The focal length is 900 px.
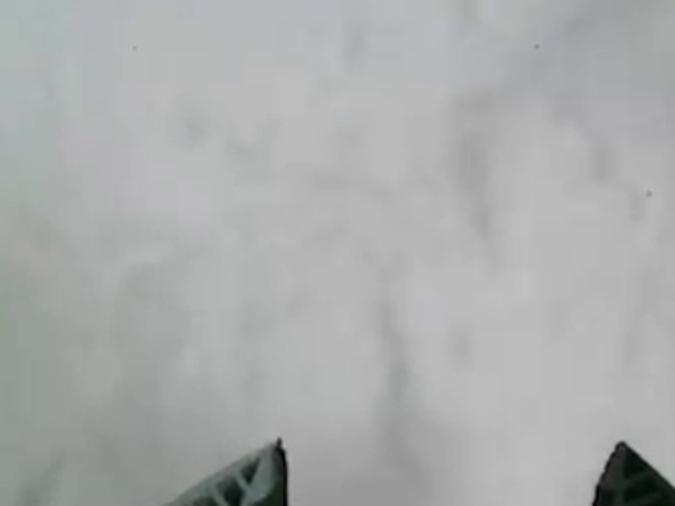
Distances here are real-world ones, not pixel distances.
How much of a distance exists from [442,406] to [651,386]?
0.120ft

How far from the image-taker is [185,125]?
0.199 m

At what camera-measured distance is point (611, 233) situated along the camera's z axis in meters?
0.167

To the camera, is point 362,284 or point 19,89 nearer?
point 362,284

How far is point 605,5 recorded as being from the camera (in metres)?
0.181

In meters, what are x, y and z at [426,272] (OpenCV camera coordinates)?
(0.017, 0.004, 0.174)

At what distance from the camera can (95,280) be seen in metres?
0.193

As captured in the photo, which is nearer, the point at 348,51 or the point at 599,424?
the point at 599,424

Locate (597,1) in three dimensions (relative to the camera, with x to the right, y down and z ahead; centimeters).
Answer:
(5.1, -4.9, 18.2)

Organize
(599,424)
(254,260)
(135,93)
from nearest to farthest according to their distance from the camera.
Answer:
(599,424), (254,260), (135,93)

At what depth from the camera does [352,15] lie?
0.196 metres

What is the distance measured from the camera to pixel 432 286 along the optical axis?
17.3cm

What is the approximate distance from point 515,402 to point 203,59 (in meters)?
0.101

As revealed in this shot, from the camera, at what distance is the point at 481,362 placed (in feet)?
0.546

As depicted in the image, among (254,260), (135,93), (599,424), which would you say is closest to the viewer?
(599,424)

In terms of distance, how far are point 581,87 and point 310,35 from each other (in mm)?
58

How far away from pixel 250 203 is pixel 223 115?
0.022 meters

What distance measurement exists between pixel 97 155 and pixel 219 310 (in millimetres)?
48

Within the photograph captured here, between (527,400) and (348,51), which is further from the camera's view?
(348,51)

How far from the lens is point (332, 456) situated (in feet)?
0.551

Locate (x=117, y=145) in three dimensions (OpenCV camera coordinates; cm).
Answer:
(-4.9, -2.4, 20.2)

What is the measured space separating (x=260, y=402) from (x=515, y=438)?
0.162 feet

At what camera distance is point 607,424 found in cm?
15.7
